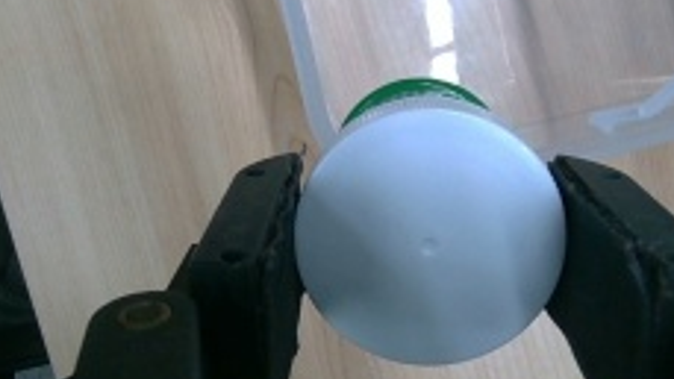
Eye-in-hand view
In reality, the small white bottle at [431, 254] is 4 cm wide.
